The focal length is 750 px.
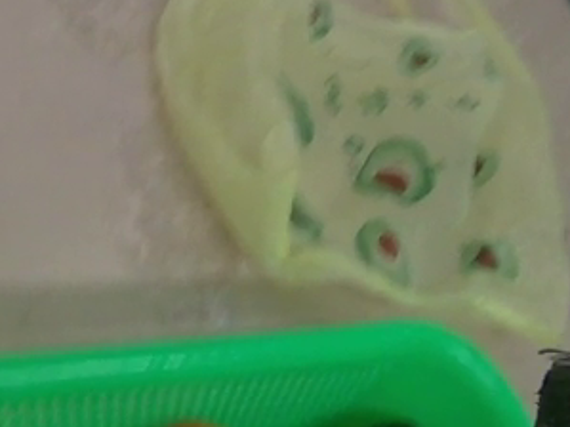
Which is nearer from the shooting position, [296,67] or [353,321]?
[353,321]

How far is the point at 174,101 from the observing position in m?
0.518

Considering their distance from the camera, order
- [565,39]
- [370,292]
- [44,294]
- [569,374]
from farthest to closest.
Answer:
[565,39], [370,292], [44,294], [569,374]

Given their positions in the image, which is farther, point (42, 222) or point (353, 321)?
point (353, 321)

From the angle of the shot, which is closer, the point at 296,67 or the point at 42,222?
the point at 42,222

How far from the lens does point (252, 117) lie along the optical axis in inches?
19.65

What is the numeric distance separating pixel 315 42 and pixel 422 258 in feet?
0.622

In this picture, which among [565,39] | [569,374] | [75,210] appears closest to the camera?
[569,374]

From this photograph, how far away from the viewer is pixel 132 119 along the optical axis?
512 mm

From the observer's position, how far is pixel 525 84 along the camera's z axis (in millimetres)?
648

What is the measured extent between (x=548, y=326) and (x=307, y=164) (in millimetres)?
199

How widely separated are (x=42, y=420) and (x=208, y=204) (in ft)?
0.711

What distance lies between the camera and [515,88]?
2.110ft

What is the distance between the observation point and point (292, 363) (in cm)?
37.9

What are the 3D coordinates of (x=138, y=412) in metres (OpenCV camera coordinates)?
(-0.070, 0.095, 0.358)

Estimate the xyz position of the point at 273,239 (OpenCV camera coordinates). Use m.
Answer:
(-0.008, 0.016, 0.475)

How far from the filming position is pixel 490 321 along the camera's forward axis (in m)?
0.598

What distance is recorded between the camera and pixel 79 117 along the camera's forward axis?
491mm

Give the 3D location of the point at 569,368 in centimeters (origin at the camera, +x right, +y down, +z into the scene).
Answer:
(3.2, 1.8, 9.4)

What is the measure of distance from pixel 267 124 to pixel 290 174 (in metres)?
0.045

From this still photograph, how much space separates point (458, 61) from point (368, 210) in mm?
166

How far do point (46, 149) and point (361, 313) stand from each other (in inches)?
9.57

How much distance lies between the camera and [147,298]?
1.497ft
